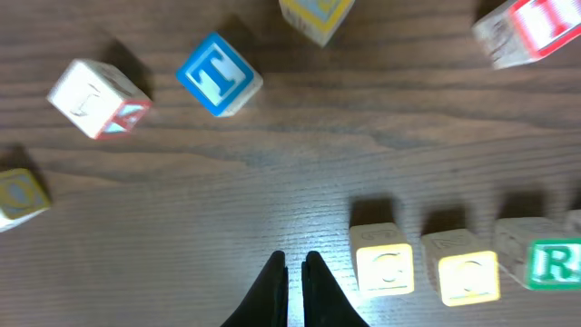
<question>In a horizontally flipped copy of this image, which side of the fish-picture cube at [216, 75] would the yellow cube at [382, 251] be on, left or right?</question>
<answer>left</answer>
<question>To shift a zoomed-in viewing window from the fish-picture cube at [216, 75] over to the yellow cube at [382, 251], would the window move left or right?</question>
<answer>right</answer>
